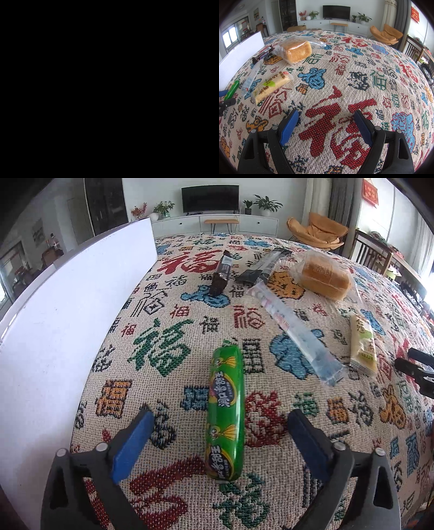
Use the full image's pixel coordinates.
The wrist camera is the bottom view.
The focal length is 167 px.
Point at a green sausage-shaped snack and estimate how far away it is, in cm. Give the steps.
Pixel: (225, 412)
Edges: (206, 411), (245, 413)
Size in pixels = √((245 - 206)² + (413 - 411)²) = 39 px
True size ≈ 2.3 cm
Depth = focal length × true size / size in pixels = 167 × 2.3 / 39 = 9.8 cm
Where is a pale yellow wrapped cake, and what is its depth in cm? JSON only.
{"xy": [362, 343], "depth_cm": 13.1}
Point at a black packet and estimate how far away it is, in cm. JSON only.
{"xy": [261, 266], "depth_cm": 21.9}
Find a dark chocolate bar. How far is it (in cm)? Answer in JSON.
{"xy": [222, 272], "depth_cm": 18.8}
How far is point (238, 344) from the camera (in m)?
0.15
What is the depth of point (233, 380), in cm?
10.5
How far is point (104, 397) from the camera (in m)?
0.12
